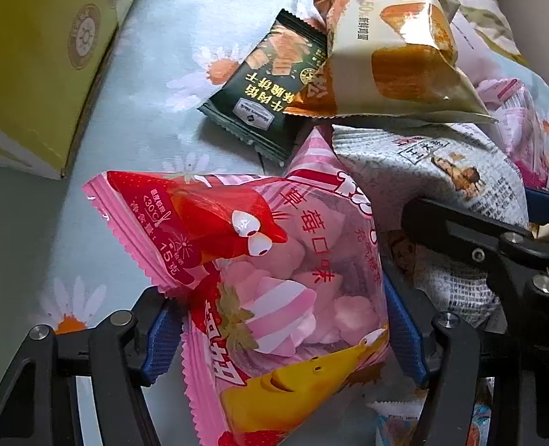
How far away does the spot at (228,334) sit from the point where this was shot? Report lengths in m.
0.083 m
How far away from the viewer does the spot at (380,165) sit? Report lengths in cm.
10.2 cm
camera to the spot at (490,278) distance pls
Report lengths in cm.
8.1 cm
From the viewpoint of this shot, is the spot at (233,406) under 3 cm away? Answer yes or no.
no
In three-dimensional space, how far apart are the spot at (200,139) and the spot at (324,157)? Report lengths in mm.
72 mm
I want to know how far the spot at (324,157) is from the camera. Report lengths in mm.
106 mm
